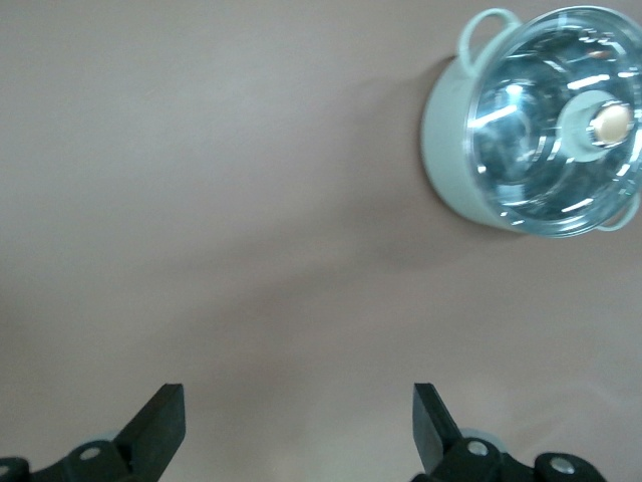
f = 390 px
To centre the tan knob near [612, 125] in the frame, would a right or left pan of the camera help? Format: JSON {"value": "right"}
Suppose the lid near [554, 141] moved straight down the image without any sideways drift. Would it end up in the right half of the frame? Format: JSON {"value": "yes"}
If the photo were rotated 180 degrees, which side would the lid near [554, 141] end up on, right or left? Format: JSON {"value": "left"}
